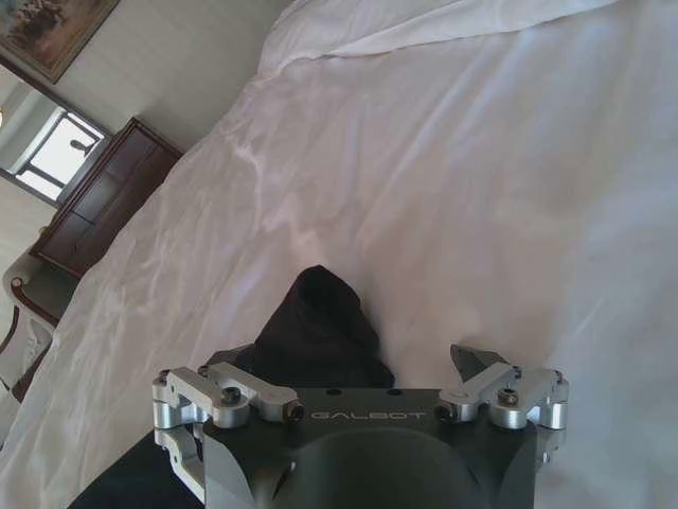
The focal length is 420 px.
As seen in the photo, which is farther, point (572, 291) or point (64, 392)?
point (64, 392)

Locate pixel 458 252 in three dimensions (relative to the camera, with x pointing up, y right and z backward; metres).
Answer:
(0.003, 0.077, -0.258)

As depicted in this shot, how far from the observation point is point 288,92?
781 mm

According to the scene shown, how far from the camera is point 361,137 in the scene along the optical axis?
42.8 centimetres

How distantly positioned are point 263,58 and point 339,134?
102.1 cm

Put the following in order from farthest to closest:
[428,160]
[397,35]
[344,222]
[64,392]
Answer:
[64,392]
[397,35]
[344,222]
[428,160]

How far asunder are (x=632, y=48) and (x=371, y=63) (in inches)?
15.41

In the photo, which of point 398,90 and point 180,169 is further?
point 180,169

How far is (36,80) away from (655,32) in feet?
11.707

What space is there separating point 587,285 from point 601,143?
0.280 ft

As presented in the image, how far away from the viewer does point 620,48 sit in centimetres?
24.2

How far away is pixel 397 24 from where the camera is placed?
0.479 meters

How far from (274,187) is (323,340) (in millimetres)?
345

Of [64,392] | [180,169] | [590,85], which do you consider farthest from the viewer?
[180,169]

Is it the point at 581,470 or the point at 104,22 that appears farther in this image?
the point at 104,22

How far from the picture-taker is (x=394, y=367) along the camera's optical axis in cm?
25.3

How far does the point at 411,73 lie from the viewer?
1.394ft

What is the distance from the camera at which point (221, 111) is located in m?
3.300

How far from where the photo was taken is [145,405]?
1.444 ft

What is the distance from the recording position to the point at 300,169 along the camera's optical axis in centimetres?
51.3

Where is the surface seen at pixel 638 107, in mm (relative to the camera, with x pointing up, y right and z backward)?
(78, 158, -214)

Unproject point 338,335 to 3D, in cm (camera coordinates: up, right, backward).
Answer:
(-5.0, 0.3, -26.9)

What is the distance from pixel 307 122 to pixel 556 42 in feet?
1.203
